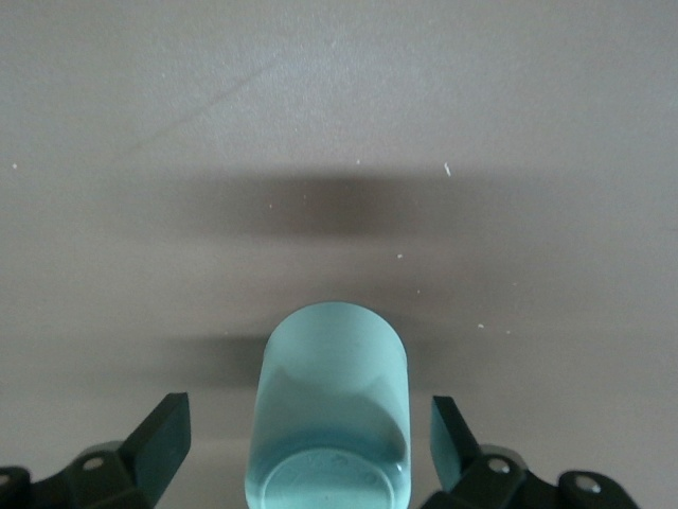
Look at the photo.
measured depth of the mint green cup: 13 cm
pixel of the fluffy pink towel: No fluffy pink towel in view
d(pixel (363, 310), pixel (90, 186)): 14 cm
camera depth of pixel (156, 242): 19 cm
